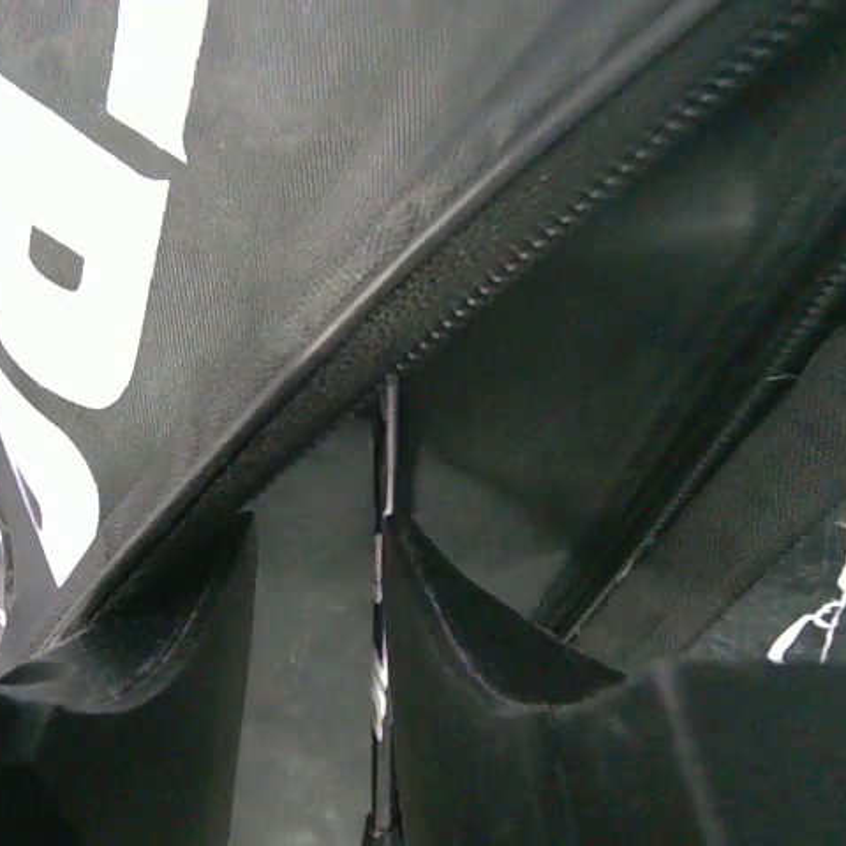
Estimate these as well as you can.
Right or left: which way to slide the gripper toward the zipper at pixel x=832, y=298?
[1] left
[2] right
2
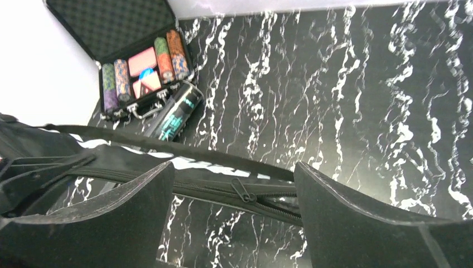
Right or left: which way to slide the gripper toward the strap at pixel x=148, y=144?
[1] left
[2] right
1
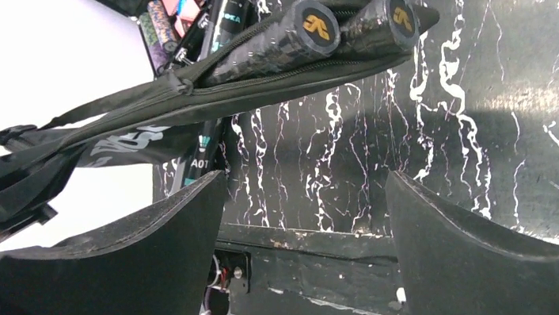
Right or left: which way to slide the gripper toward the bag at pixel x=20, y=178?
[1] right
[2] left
2
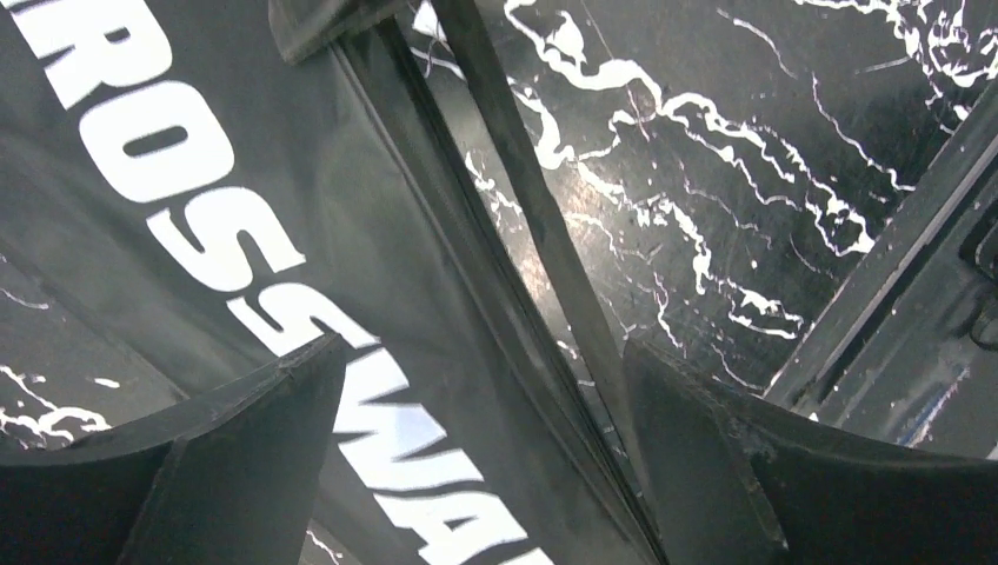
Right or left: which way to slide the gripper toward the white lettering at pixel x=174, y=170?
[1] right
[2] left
2
